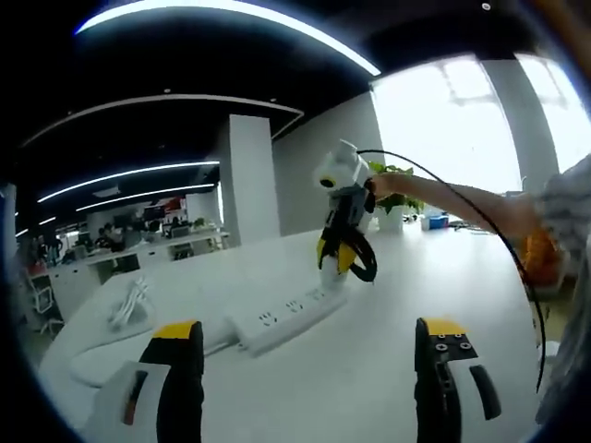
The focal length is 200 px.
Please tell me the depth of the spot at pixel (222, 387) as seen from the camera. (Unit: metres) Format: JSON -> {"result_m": 0.135}
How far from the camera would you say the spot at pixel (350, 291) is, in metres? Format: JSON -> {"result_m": 0.347}
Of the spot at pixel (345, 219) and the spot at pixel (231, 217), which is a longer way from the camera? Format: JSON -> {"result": "spot at pixel (231, 217)"}
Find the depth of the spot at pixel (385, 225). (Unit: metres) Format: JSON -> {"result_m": 0.917}
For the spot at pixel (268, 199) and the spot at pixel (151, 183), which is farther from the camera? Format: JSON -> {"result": "spot at pixel (151, 183)"}
